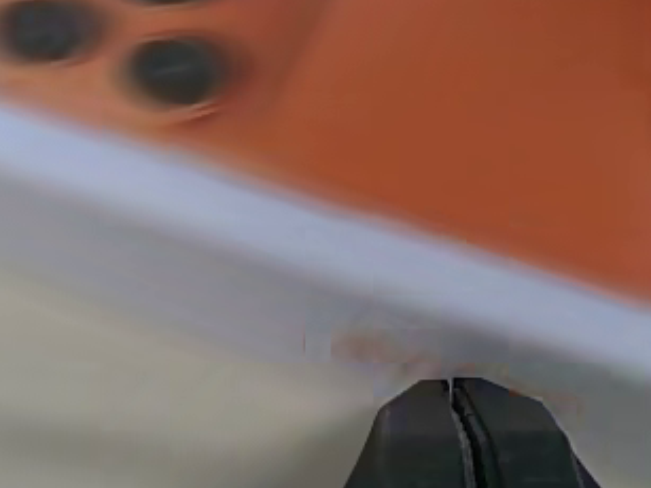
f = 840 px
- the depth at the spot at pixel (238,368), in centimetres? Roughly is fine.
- 11 cm
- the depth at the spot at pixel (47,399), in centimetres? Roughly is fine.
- 10 cm
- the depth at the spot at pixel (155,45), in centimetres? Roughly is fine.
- 10 cm
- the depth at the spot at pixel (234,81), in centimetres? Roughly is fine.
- 10 cm
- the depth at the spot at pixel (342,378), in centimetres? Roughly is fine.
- 10 cm
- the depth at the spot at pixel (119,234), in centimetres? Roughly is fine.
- 10 cm
